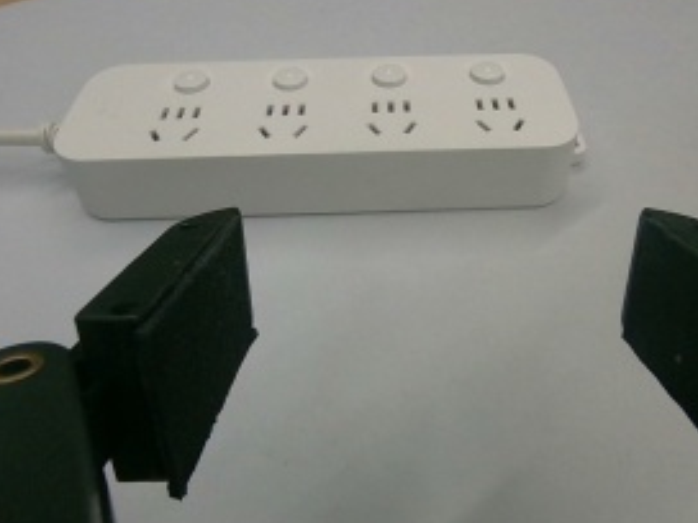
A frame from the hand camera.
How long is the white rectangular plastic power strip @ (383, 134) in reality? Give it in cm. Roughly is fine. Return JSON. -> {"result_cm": 20}
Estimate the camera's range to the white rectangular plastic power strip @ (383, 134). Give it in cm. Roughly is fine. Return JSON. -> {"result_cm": 21}
